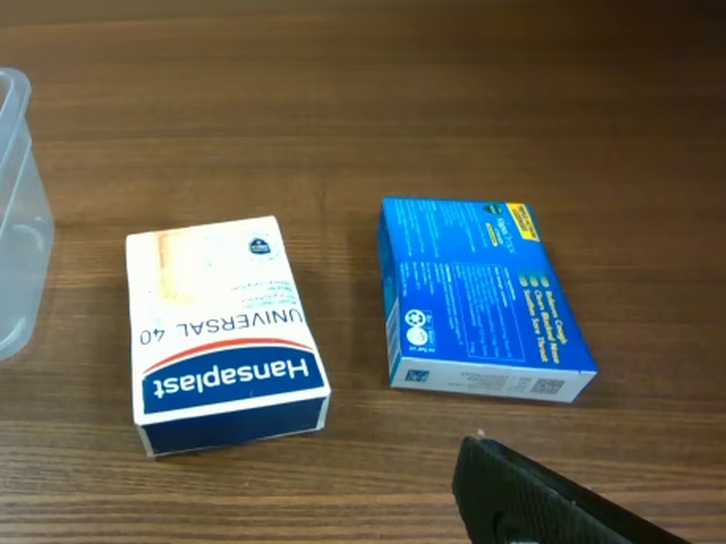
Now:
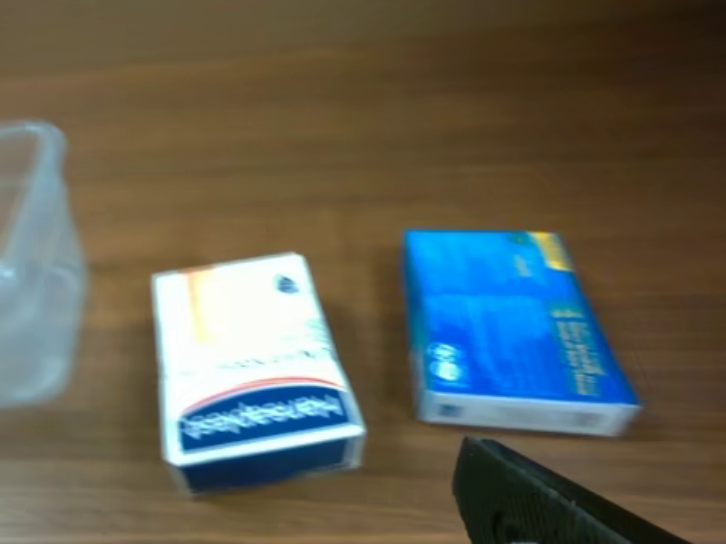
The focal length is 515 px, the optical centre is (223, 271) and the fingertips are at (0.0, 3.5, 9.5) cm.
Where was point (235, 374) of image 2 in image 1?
[203, 334]
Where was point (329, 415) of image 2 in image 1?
[295, 376]
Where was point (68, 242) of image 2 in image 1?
[34, 197]
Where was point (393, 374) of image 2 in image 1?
[363, 338]
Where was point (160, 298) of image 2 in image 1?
[129, 257]
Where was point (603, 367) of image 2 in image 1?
[566, 335]
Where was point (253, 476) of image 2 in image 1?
[218, 437]
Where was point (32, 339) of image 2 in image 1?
out of view
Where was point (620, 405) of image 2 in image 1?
[581, 372]
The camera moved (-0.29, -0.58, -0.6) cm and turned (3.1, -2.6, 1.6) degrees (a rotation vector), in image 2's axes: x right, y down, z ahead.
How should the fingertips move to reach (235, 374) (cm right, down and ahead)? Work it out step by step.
Same point in image 1: (203, 334)
Lens distortion: small
Corrected for the turn = (203, 334) rotated by (-3.1, 2.6, -1.6) degrees = (228, 363)
Disparity in y = 363 − 374 = -11 px
Pixels from centre = 363 − 271 = 92 px
Depth = (focal length × move down − pixels from centre × move ahead) ÷ disparity = (515 × (-0.58) − 92 × (-0.6)) ÷ (-11) = (-298.7 − (-55.2)) ÷ (-11) = -243.5 ÷ (-11) = 22.1 cm
Right of the camera = (x − centre x) × depth ÷ focal length = (235 − 223) × 22.1 ÷ 515 = 0.5 cm
Down from the camera = (y − centre y) × depth ÷ focal length = (374 − 271) × 22.1 ÷ 515 = 4.4 cm
From the fingertips = (right, down, depth) − fingertips = (0.5, 4.4, 22.1) − (0.0, 3.5, 9.5) = (0.5, 0.9, 12.6) cm
Would closing now pinch that exact spot? no
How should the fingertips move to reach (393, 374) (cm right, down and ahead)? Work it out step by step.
Same point in image 1: (363, 338)
Lens distortion: small, but the parallax is too slight for a reliable depth
Depth by eye ≈ 26.5 cm
Right of the camera = (x − centre x) × depth ÷ focal length = (393 − 223) × 26.5 ÷ 515 = 8.7 cm
Down from the camera = (y − centre y) × depth ÷ focal length = (374 − 271) × 26.5 ÷ 515 = 5.3 cm
From the fingertips = (right, down, depth) − fingertips = (8.7, 5.3, 26.5) − (0.0, 3.5, 9.5) = (8.7, 1.8, 17.0) cm
Would closing now pinch that exact spot? no
